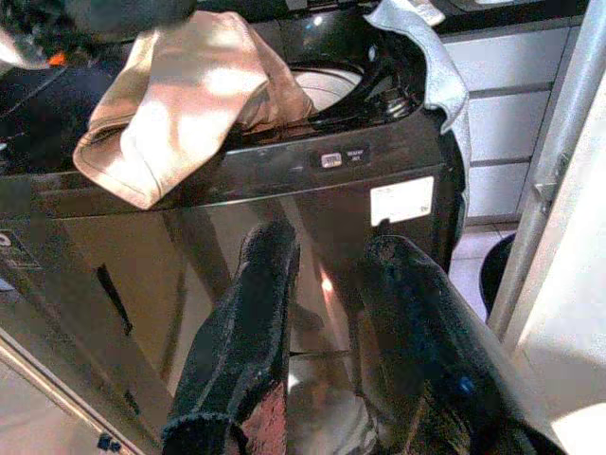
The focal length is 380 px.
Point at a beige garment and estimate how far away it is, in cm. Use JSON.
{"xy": [179, 94], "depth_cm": 30.8}
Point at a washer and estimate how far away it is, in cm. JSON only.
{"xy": [284, 189], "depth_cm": 37.0}
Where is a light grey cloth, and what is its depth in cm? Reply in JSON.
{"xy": [432, 57], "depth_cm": 34.8}
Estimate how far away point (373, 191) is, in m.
0.371
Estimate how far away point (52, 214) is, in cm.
40.9
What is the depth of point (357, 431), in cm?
74.7
